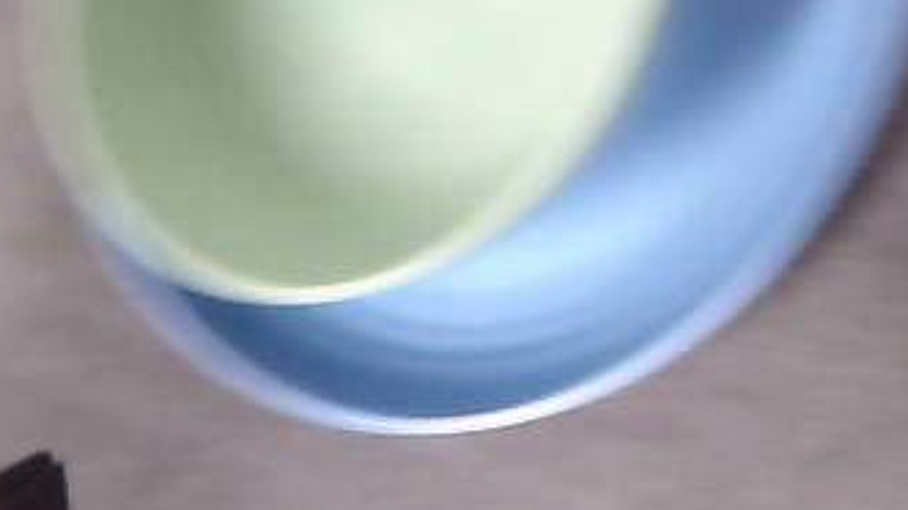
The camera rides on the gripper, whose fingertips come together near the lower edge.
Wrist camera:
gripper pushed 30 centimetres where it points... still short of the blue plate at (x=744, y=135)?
No
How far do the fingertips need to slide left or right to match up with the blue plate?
Right by 4.6 centimetres
